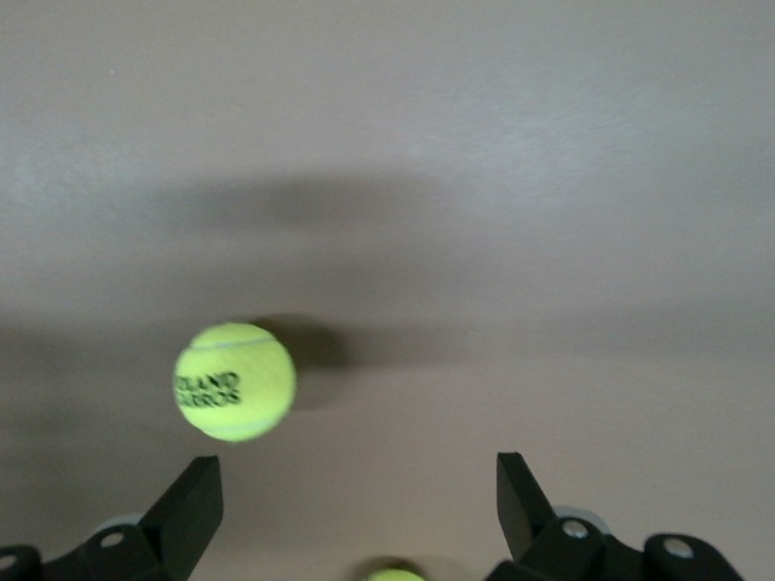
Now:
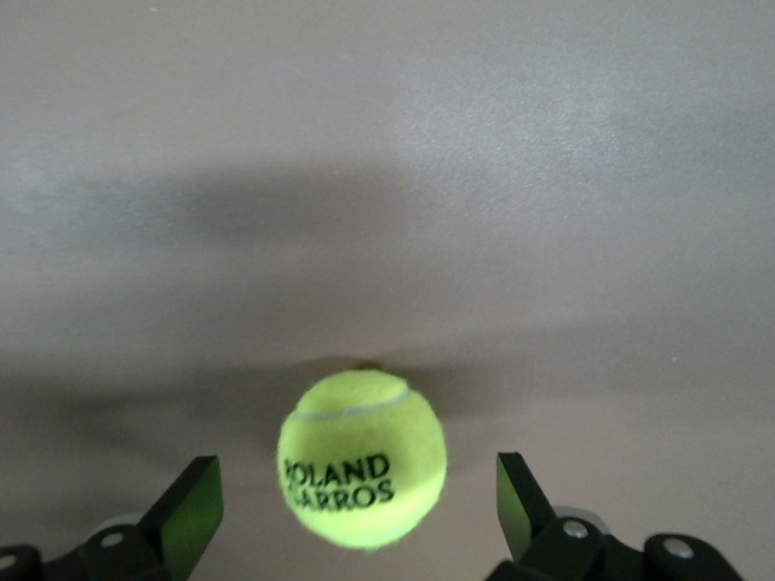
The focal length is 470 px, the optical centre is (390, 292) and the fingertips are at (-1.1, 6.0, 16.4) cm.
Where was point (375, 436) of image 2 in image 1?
[230, 362]
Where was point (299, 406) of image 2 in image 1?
[191, 342]
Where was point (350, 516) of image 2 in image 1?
[213, 412]
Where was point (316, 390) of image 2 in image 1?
[205, 333]
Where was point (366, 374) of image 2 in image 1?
[241, 325]
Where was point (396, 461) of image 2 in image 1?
[243, 379]
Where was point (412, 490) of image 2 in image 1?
[254, 399]
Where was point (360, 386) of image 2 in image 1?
[231, 331]
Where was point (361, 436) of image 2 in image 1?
[221, 361]
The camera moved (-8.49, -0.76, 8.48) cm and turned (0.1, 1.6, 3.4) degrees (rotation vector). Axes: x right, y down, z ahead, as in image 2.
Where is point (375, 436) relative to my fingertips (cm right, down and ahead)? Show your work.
Match in image 1: (230, 362)
Lens distortion: small
With the camera's turn undone = (230, 362) rotated by (-0.1, -1.6, -3.4) degrees = (220, 373)
Shift in x = 220 − 375 = -155 px
Pixels from centre = 220 − 390 = -170 px
Depth = (focal length × move right − pixels from centre × move ahead) ÷ shift = (470 × (-8.49) − (-170) × 8.48) ÷ (-155) = (-3990.3 − (-1441.6)) ÷ (-155) = -2548.7 ÷ (-155) = 16.4 cm
Right of the camera = (x − centre x) × depth ÷ focal length = (375 − 390) × 16.4 ÷ 470 = -0.5 cm
Down from the camera = (y − centre y) × depth ÷ focal length = (436 − 292) × 16.4 ÷ 470 = 5.0 cm
From the fingertips = (right, down, depth) − fingertips = (-0.5, 5.0, 16.4) − (-1.1, 6.0, 16.4) = (0.6, -1.0, 0.0) cm
Is that point where the fingertips would close? yes
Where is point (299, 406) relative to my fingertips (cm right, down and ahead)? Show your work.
Match in image 1: (191, 342)
Lens distortion: small
With the camera's turn undone = (191, 342) rotated by (-0.1, -1.6, -3.4) degrees = (179, 356)
Shift in x = 179 − 299 = -120 px
Pixels from centre = 179 − 390 = -211 px
Depth = (focal length × move right − pixels from centre × move ahead) ÷ shift = (470 × (-8.49) − (-211) × 8.48) ÷ (-120) = (-3990.3 − (-1789.28)) ÷ (-120) = -2201.02 ÷ (-120) = 18.3 cm
Right of the camera = (x − centre x) × depth ÷ focal length = (299 − 390) × 18.3 ÷ 470 = -3.5 cm
Down from the camera = (y − centre y) × depth ÷ focal length = (406 − 292) × 18.3 ÷ 470 = 4.4 cm
From the fingertips = (right, down, depth) − fingertips = (-3.5, 4.4, 18.3) − (-1.1, 6.0, 16.4) = (-2.4, -1.6, 1.9) cm
Is that point where the fingertips would close? no
